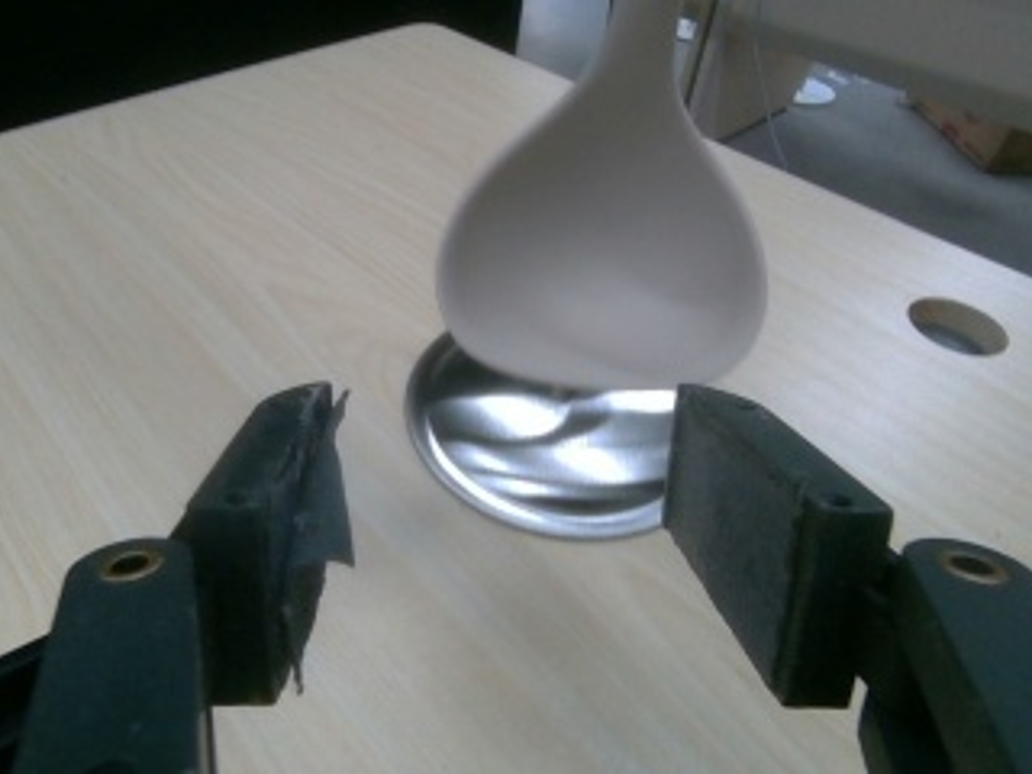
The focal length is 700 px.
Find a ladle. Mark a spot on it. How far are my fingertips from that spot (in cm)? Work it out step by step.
Where the fingertips would meet: pixel (492, 427), depth ≈ 11.2 cm
Ladle: pixel (601, 272), depth ≈ 20.2 cm
Ahead = object depth − fingertip depth = 20.2 − 11.2 = 9.0 cm
Right of the fingertips ≈ 3.8 cm
Down from the fingertips ≈ -3.9 cm
Distance = √(ahead² + right² + down²) = √(9.0² + 3.8² + (-3.9)²) = 10.5 cm
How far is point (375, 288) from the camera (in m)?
0.386
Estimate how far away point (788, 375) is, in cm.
34.6
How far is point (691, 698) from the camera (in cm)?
23.6
